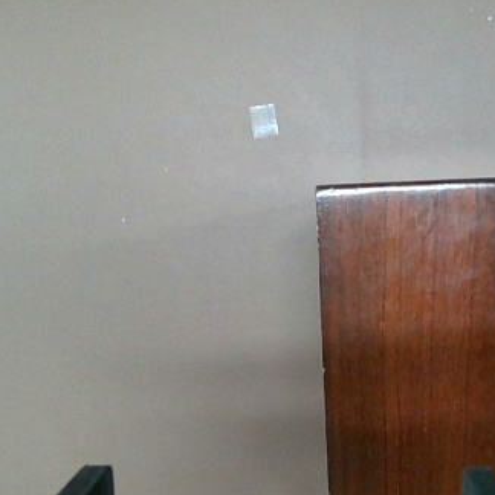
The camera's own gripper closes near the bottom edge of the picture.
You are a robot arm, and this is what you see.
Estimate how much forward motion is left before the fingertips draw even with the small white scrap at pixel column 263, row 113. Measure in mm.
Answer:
411 millimeters forward.
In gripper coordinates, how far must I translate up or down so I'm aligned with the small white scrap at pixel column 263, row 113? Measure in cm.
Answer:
Shift 17.4 centimeters up.
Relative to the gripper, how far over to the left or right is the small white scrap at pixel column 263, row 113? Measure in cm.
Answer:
4.5 centimeters to the left, roughly.
